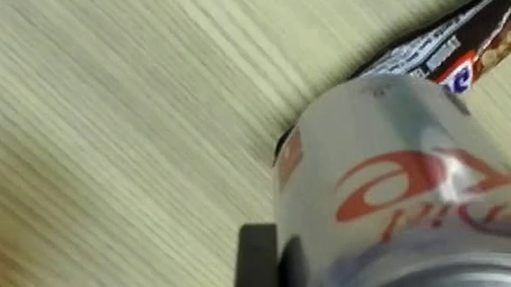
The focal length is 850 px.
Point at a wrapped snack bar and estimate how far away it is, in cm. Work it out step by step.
Pixel: (463, 44)
Opposite edges: (439, 20), (475, 81)
Apparent span = √((475 − 439)² + (81 − 20)²) = 71 px
Actual span ≈ 3.0 cm
Depth = focal length × actual span / apparent span = 850 × 3.0 / 71 = 35.9 cm
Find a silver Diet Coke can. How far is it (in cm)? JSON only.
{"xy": [437, 200], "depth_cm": 14.1}
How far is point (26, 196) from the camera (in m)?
0.38
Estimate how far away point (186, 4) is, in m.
0.35
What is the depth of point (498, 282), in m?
0.13
